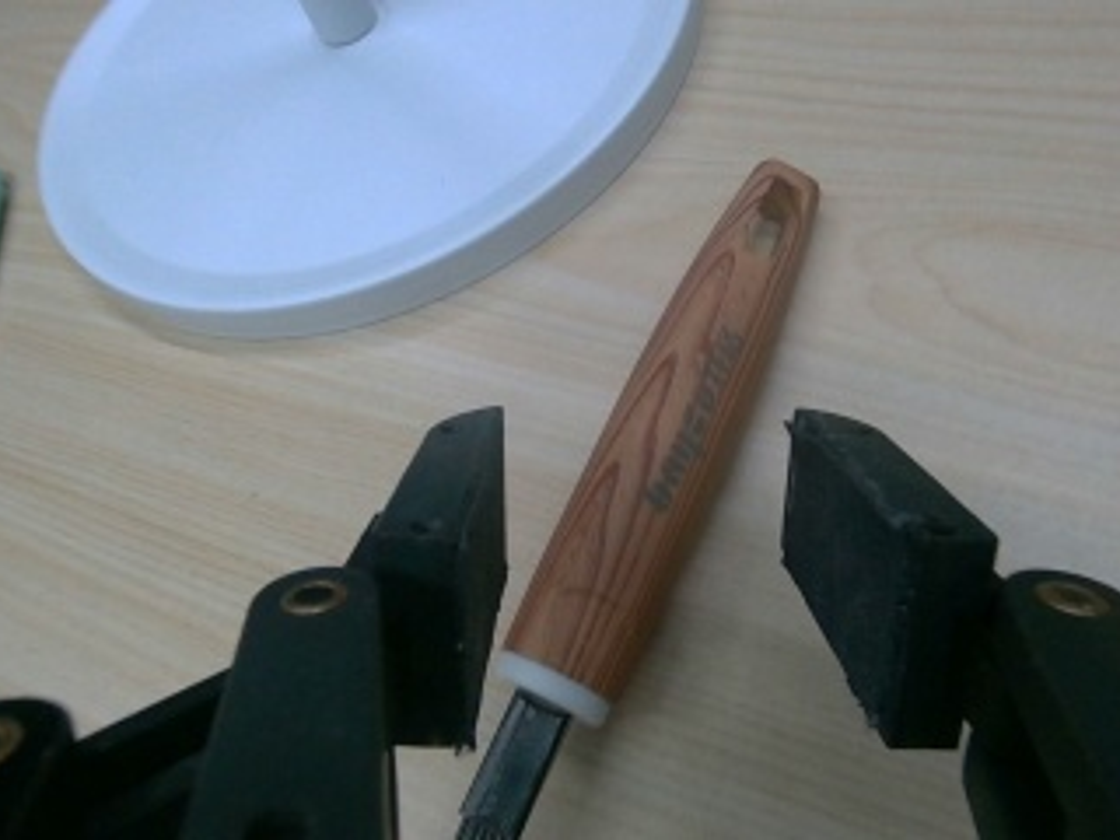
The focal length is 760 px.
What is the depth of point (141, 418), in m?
0.193
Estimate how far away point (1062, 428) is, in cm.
14.1
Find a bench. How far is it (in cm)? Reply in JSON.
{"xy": [1104, 225], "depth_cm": 15.7}
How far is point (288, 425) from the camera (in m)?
0.181
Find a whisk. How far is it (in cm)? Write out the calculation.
Pixel: (666, 463)
Edge pixels: (578, 480), (692, 535)
Apparent span = sqrt((692 - 578)^2 + (535 - 480)^2) = 127 px
Physical span: about 2.2 cm
Depth = focal length * physical span / apparent span = 760 * 2.2 / 127 = 13.2 cm
